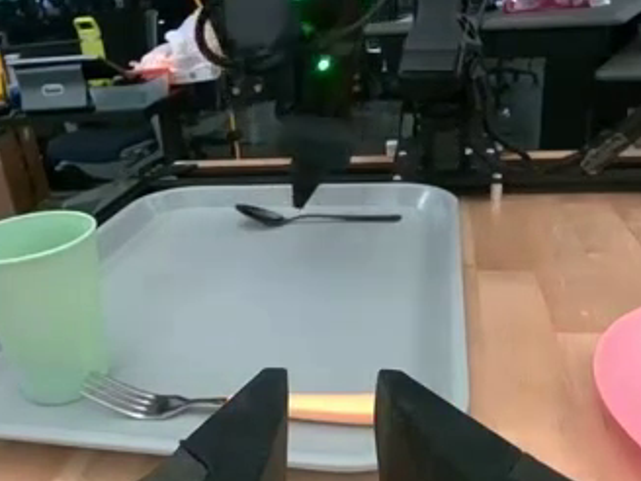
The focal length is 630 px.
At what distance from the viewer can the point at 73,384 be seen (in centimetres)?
42.2

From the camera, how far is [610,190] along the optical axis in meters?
0.779

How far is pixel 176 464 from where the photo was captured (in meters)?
0.068

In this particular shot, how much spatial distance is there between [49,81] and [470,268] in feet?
6.417

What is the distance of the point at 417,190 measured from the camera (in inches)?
27.82

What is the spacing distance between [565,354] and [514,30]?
3.091 ft

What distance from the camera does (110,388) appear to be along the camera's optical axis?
1.416ft

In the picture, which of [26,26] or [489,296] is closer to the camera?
[489,296]

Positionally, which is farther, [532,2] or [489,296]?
[532,2]

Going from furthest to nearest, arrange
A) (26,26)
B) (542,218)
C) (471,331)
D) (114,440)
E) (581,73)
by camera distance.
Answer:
1. (26,26)
2. (581,73)
3. (542,218)
4. (471,331)
5. (114,440)

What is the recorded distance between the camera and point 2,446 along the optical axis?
1.251ft

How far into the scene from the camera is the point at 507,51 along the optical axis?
126.1 cm

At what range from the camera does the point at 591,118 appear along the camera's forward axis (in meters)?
1.267

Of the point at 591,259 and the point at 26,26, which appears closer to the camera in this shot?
the point at 591,259

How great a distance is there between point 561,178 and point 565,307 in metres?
0.309

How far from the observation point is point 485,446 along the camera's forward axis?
7.6 centimetres

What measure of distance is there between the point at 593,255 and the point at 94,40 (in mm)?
2223

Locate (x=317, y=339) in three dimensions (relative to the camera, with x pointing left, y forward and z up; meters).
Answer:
(0.003, 0.488, -0.077)

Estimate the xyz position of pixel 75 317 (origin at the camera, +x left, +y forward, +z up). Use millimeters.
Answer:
(162, 405, -51)

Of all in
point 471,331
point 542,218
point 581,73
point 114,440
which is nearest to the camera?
point 114,440

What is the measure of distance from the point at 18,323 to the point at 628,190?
68.4cm

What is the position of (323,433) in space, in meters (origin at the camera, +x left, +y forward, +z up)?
(-0.002, 0.383, -0.119)

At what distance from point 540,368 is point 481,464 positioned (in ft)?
1.307
